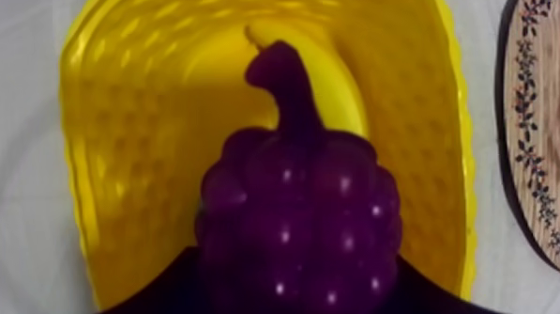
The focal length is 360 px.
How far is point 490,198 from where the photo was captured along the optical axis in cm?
25.5

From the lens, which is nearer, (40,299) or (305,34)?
(305,34)

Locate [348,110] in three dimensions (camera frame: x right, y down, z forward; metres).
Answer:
(0.046, -0.031, 0.240)

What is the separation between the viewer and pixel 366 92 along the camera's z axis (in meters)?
0.229

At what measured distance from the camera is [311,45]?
0.235m

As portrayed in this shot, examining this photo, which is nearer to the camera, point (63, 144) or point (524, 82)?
point (524, 82)

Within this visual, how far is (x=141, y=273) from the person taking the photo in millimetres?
202

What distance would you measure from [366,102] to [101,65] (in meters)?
0.165

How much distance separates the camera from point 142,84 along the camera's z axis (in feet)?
0.702

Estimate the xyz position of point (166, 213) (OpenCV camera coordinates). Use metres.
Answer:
(-0.076, 0.038, 0.234)

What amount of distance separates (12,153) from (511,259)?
47.4 cm

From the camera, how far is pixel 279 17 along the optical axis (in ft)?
0.745

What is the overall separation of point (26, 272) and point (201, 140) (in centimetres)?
25.5

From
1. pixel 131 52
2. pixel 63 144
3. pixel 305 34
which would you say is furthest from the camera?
pixel 63 144

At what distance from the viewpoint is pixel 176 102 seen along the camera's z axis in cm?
24.3

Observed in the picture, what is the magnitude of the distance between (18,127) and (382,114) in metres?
0.324

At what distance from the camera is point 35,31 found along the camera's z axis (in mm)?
274

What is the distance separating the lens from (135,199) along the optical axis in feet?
0.685

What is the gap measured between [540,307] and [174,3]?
39.2 centimetres

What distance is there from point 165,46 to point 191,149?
75 mm

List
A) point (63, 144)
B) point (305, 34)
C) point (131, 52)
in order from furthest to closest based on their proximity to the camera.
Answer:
point (63, 144) → point (305, 34) → point (131, 52)

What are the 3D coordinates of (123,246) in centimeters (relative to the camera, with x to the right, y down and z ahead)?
(-9.1, 5.2, 19.2)

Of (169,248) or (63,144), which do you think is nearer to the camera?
(169,248)
